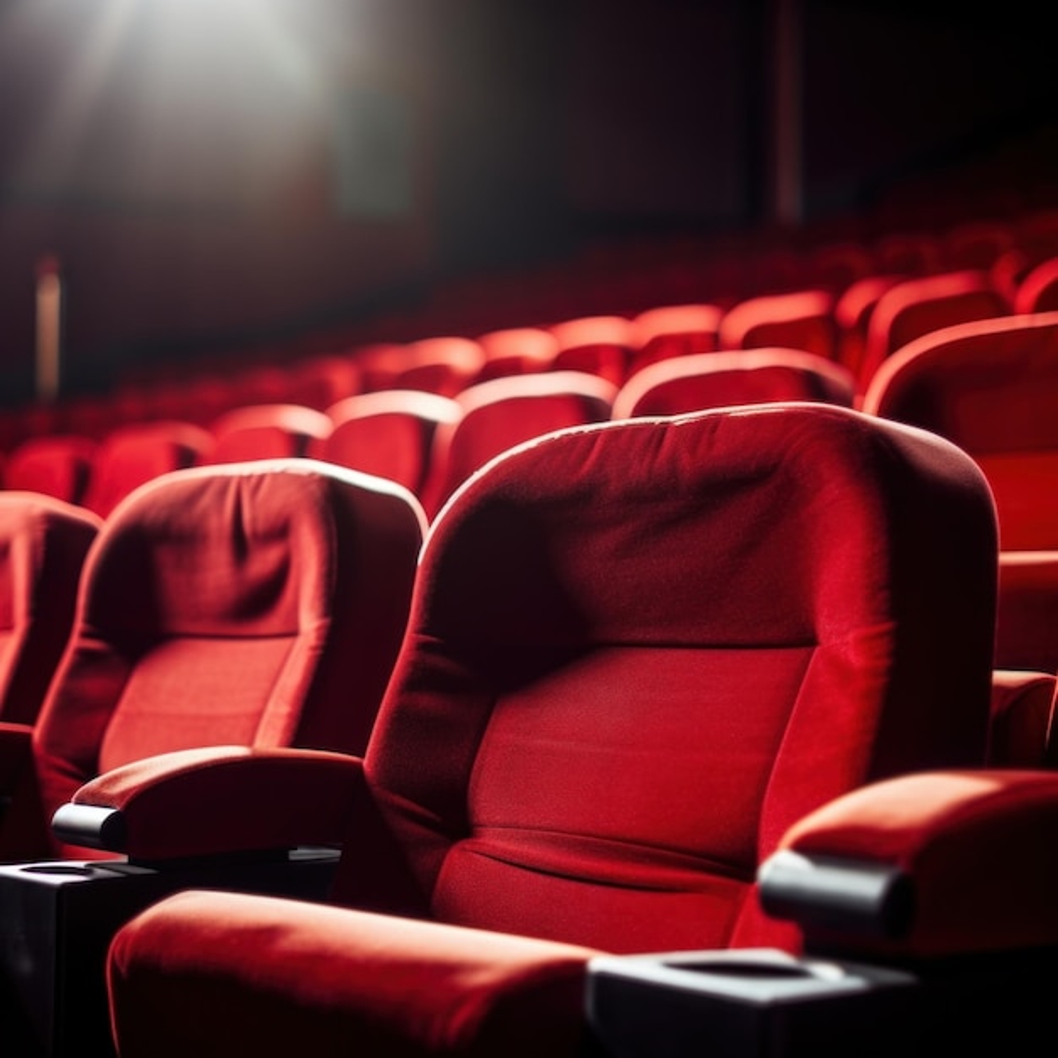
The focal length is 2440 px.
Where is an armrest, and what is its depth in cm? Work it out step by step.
Position in the image: (215, 803)
Opposite edges: (53, 820), (360, 786)
Size in the image = √((360 - 53)² + (820 - 786)²) = 309 px
Actual size ≈ 25.8 cm
Distance = focal length · actual size / size in the image = 2440 · 25.8 / 309 = 203.7 cm
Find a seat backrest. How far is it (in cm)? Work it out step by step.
Position in the image: (670, 666)
Opposite edges: (335, 889), (979, 474)
Size in the image = √((979 - 335)² + (889 - 474)²) = 766 px
Actual size ≈ 59.8 cm
Distance = focal length · actual size / size in the image = 2440 · 59.8 / 766 = 190.5 cm
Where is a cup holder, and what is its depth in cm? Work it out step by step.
Position in the image: (758, 967)
Opposite edges: (663, 964), (844, 972)
Size in the image = √((844 - 663)² + (972 - 964)²) = 181 px
Actual size ≈ 11.3 cm
Distance = focal length · actual size / size in the image = 2440 · 11.3 / 181 = 152.3 cm
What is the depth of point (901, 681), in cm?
171.4
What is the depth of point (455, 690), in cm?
205.1
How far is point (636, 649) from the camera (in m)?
1.970
